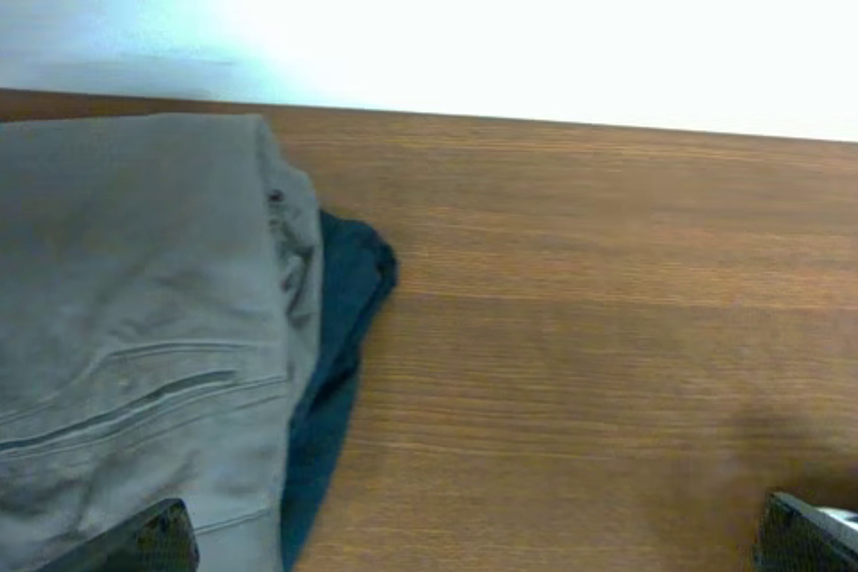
Suppose you stand behind the camera facing the same way. Which shoulder, left or right, is the grey garment at column 88, row 360 closer to?
Left
Between the grey garment at column 88, row 360 and the image centre, which has the larger pixel x-coordinate, the centre or the object?
The centre
